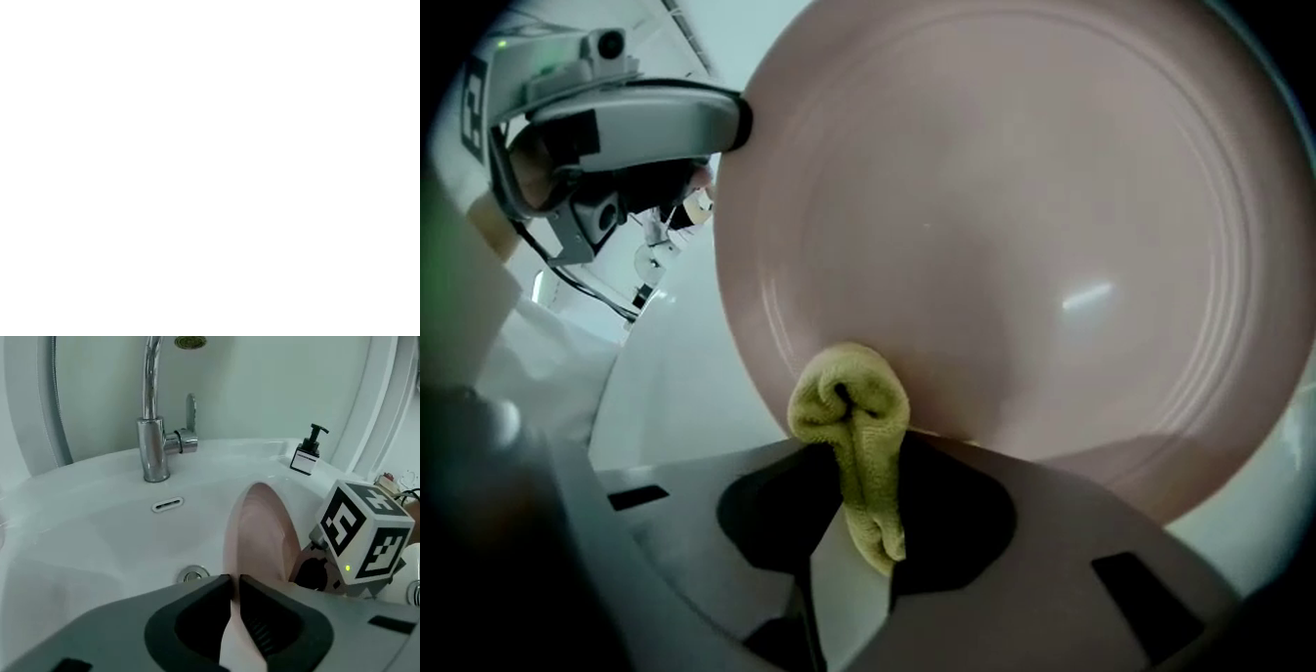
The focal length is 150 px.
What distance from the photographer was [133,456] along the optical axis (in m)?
0.272

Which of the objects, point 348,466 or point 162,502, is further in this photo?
point 348,466

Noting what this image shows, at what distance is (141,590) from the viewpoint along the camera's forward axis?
24.3 centimetres

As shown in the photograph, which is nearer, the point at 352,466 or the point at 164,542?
the point at 164,542

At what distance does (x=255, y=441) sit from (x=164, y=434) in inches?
10.06

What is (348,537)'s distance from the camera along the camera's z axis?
0.089 m

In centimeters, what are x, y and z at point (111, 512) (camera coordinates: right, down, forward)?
(-15.4, 1.3, 21.5)

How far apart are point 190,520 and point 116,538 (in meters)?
0.136

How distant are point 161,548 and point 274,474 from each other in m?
0.306

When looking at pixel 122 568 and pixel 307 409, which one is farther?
pixel 307 409

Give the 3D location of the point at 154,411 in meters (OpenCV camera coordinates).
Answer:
(-0.086, -0.134, 0.194)

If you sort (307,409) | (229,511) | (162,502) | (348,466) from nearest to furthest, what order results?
(162,502) → (229,511) → (307,409) → (348,466)

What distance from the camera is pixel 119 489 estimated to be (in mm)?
243

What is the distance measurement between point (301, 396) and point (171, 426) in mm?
571

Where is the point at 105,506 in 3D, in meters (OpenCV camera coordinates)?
(-0.165, 0.004, 0.213)

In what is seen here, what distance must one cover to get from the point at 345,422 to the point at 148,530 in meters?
1.343

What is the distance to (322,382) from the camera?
461mm

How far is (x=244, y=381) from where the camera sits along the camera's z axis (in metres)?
0.387

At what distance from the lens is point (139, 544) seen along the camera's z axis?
0.258 metres

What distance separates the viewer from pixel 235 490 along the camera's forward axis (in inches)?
12.01

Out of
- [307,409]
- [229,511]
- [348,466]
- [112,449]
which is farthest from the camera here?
[348,466]

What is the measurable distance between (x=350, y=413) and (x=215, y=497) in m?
1.272

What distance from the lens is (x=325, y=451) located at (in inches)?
32.79
